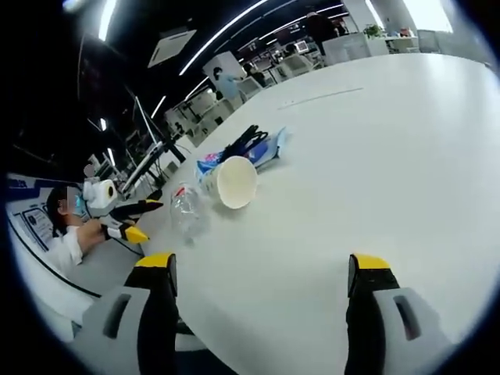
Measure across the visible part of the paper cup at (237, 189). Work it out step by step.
True span: about 6.9 cm
Endpoints: (219, 165), (248, 203)
Span in the image = sqrt((248 - 219)^2 + (203 - 165)^2) = 48 px
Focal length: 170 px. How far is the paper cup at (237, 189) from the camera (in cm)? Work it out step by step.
Depth = focal length * true span / span in the image = 170 * 6.9 / 48 = 24.4 cm
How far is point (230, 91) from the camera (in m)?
3.37
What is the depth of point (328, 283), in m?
0.11
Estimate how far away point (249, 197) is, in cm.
24.4
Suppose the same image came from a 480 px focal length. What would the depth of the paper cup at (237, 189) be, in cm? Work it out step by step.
Depth = focal length * true span / span in the image = 480 * 6.9 / 48 = 69.0 cm
